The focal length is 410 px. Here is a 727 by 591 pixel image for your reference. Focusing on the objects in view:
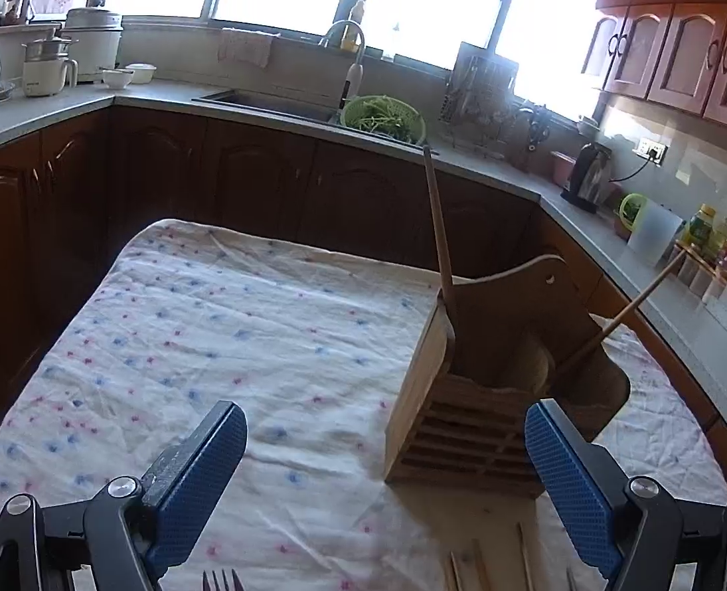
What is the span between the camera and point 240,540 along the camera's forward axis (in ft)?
0.719

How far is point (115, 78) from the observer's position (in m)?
1.087

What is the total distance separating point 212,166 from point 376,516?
1159 mm

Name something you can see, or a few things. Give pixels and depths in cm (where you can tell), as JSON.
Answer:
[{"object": "cloth-covered table", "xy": [189, 337], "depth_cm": 36.2}, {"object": "slatted wooden utensil holder", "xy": [441, 423], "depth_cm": 25.4}, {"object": "green colander", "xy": [382, 119], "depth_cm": 133.6}, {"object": "sink", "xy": [269, 100]}]

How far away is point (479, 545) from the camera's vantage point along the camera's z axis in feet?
0.837

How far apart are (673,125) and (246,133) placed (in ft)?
5.191

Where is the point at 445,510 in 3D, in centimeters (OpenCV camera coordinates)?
(6.1, 16.4, 27.7)

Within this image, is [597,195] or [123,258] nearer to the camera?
[123,258]

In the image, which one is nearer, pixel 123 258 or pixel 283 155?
pixel 123 258

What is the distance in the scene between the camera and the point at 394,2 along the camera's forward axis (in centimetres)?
147.6

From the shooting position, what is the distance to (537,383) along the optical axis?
24.0 cm

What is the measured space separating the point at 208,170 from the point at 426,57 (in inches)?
43.22

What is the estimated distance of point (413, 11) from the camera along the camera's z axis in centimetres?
149.4

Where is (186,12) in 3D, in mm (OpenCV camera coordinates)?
(-857, -1329, 1469)

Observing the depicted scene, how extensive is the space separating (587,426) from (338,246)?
1.116 metres

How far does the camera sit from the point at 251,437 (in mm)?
293

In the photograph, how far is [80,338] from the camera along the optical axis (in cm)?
31.5
